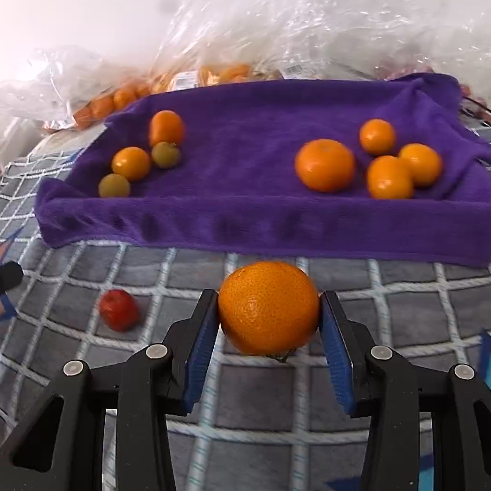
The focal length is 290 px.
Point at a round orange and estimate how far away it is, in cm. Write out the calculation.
Location: (267, 302)
Edge pixels: (219, 312), (318, 303)
Apparent size = sqrt((318 - 219)^2 + (312 - 303)^2) = 99 px
Real size ≈ 3.7 cm
Depth = focal length * real size / apparent size = 290 * 3.7 / 99 = 10.8 cm
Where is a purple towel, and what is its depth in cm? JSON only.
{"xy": [277, 220], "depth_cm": 15.5}
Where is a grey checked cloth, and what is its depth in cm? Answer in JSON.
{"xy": [267, 436], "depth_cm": 9.8}
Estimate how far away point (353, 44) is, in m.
0.275
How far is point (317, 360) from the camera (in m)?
0.124
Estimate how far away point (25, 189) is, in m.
0.275
